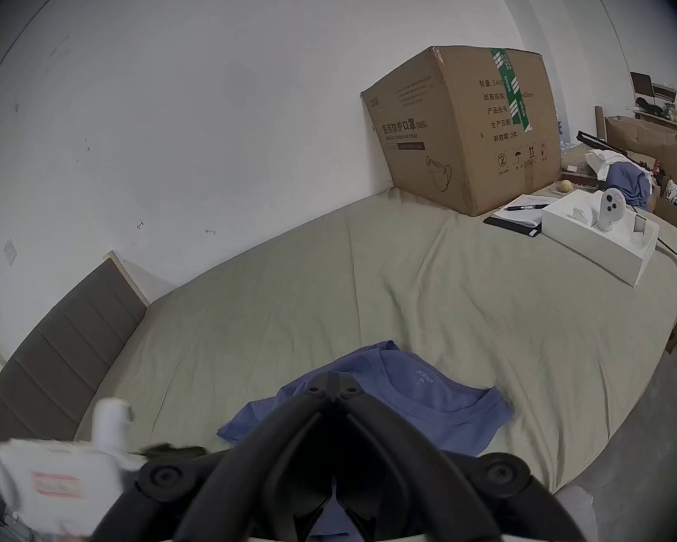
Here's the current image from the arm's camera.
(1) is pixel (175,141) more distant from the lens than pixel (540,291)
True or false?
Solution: true
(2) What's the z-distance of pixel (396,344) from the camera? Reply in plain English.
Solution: It's about 0.376 m away.
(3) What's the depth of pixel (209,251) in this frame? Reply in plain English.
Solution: Pixel (209,251) sits about 1.106 m away.
